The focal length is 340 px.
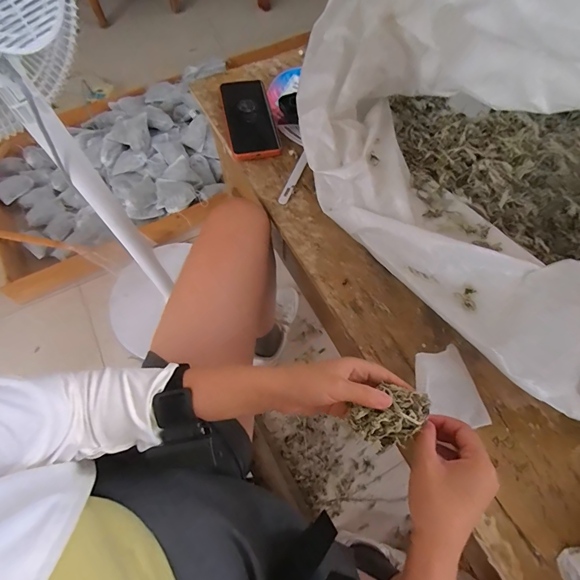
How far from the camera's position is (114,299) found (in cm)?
96.8

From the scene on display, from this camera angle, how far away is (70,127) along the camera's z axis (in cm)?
119.7

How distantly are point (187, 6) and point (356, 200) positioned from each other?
1855 millimetres

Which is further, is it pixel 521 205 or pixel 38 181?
pixel 38 181

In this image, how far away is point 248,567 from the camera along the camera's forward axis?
12.73 inches

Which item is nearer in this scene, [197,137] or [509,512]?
[509,512]

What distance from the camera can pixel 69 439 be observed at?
0.293 meters

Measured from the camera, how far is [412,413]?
30.8 cm

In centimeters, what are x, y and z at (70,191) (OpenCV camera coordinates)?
(-70.6, -31.6, 110.1)

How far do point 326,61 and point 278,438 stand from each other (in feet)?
2.458

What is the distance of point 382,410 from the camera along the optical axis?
1.017ft

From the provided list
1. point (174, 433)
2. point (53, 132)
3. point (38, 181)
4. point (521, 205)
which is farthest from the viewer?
point (38, 181)

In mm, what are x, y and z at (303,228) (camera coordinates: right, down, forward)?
(20, -88, 495)

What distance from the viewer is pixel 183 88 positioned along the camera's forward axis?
3.862 ft

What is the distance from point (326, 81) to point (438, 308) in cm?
32.6

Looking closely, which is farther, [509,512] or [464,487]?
[509,512]

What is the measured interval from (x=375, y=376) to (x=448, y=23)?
1.218 feet

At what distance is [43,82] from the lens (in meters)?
0.461

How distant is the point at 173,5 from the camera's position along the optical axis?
166.2 centimetres

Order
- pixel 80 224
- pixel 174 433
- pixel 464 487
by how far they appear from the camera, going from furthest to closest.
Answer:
1. pixel 80 224
2. pixel 174 433
3. pixel 464 487

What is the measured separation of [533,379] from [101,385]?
438mm

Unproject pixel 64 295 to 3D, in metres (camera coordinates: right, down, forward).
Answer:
(-0.661, 0.016, 1.004)

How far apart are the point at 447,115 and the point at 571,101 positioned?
25.3 centimetres
